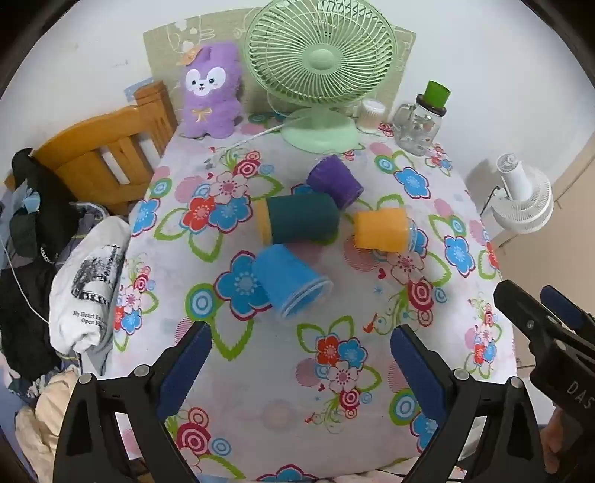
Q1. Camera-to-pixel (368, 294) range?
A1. 31.2cm

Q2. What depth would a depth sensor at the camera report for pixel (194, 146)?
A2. 42.3cm

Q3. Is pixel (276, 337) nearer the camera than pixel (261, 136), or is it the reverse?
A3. Pixel (276, 337)

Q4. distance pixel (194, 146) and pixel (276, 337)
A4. 42.8cm

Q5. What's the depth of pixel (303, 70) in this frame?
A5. 23.6cm

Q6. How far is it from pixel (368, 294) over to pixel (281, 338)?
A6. 13.6cm

